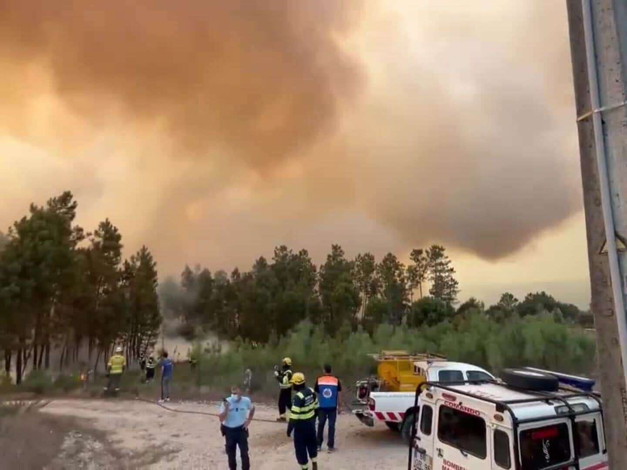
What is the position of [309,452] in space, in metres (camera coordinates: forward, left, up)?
(7.57, 0.06, -3.40)

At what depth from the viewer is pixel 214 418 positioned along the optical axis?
12471 mm

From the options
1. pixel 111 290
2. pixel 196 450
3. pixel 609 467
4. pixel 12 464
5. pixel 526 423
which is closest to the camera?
pixel 609 467

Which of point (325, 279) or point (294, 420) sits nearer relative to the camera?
point (294, 420)

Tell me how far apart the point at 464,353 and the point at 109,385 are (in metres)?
12.6

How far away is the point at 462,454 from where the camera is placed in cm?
513

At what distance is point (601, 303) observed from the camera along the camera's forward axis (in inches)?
92.8

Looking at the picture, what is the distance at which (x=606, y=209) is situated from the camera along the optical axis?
224 centimetres

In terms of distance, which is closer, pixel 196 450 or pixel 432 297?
pixel 196 450

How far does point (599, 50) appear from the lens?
2385 millimetres

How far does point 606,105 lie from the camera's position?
2.34 m

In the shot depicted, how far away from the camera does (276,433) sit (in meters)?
10.8

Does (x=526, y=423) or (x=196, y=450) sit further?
(x=196, y=450)

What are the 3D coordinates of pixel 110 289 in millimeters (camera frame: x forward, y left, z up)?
(28600, 11700, -3177)

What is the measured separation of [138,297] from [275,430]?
22.3 metres

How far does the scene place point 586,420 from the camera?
516cm

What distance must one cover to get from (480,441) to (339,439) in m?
5.83

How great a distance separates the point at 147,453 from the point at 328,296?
2766 centimetres

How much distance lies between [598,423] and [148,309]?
98.4 ft

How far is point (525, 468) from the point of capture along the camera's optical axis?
4.59 metres

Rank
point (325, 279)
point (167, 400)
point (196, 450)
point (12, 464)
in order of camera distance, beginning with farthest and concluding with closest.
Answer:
point (325, 279), point (167, 400), point (196, 450), point (12, 464)

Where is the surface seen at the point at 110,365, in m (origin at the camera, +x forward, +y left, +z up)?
(15.84, 6.48, -4.19)

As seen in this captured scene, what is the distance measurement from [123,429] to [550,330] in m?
16.2
